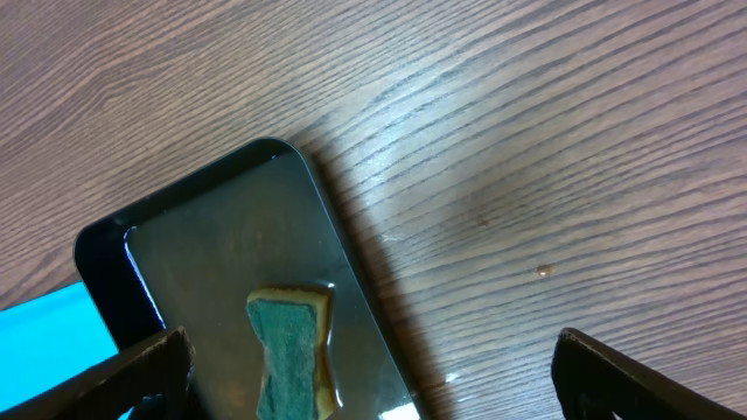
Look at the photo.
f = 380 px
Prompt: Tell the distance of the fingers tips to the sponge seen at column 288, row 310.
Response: 16.7cm

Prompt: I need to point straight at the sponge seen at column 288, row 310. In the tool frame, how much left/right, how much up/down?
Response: left by 5.4cm; down by 9.4cm

